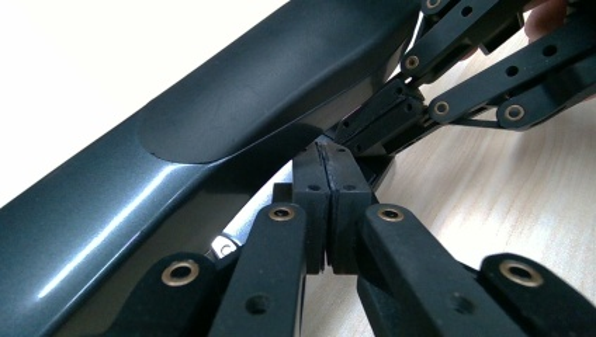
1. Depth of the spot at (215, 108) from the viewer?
Looks like 7.1 centimetres.
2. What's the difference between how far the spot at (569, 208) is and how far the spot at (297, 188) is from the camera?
Close to 6.9 centimetres.
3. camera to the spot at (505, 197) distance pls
Roughly 15.7 centimetres.
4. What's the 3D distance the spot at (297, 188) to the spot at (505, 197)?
It comes to 13.1 centimetres.
